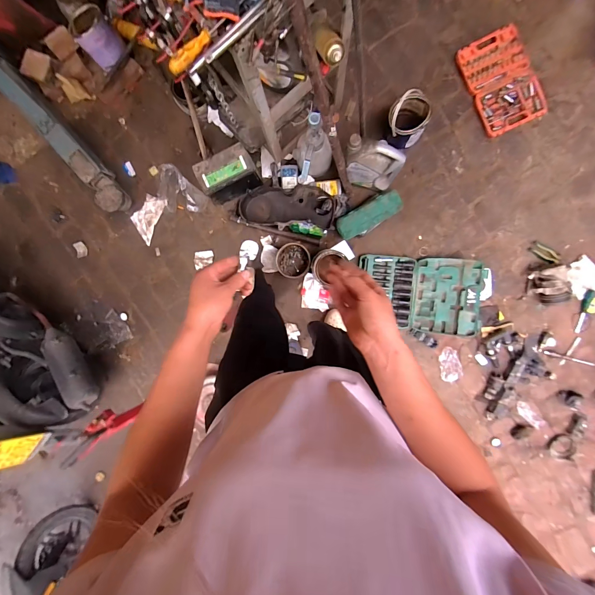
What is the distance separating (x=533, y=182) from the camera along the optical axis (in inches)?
47.84

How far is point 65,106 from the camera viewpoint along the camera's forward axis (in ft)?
4.355

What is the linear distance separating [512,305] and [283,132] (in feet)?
3.982

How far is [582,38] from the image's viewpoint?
110.2cm

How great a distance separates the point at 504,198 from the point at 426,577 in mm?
1453

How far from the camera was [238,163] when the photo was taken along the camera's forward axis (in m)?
1.161

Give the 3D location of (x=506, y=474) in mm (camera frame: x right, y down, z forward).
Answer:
(946, 801, 1351)

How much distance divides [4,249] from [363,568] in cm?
189.5

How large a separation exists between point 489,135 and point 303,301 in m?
1.024

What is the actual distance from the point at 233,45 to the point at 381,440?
76.9 cm

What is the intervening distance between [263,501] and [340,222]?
3.697 feet

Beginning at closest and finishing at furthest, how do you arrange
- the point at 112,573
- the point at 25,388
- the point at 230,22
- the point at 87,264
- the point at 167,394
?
the point at 112,573, the point at 167,394, the point at 230,22, the point at 25,388, the point at 87,264

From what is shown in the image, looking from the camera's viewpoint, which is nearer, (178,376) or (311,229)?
(178,376)

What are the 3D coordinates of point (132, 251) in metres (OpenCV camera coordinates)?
(-0.788, -0.217, 1.422)

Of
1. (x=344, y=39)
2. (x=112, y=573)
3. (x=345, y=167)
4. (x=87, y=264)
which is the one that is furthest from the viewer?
(x=87, y=264)

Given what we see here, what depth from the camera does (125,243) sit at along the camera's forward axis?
1423 millimetres

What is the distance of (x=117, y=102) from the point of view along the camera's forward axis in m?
1.322

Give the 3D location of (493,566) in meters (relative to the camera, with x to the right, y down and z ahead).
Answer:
(0.129, 0.177, 0.196)

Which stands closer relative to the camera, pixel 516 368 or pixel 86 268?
pixel 516 368

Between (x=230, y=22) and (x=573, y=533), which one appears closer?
(x=230, y=22)

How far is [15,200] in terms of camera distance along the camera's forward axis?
1.439 m

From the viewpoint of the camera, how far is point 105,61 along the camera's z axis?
1.225 meters

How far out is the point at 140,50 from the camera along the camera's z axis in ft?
4.104
